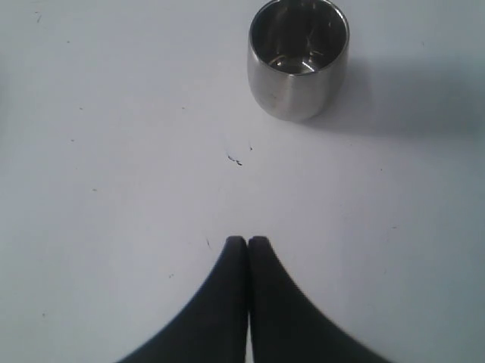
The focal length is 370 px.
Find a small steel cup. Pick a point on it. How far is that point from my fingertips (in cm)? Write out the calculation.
Where the fingertips would meet: at (246, 263), depth ≈ 12.0 cm
Small steel cup: at (298, 37), depth ≈ 29.8 cm
Forward = object depth - fingertip depth = 29.8 - 12.0 = 17.8 cm
Right of the fingertips ≈ 4.4 cm
Down from the fingertips ≈ -13.3 cm
Straight-line distance = √(forward² + right² + down²) = √(17.8² + 4.4² + (-13.3)²) = 22.7 cm
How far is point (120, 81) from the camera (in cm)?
35.2
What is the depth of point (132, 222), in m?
0.29
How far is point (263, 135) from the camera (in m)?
0.32
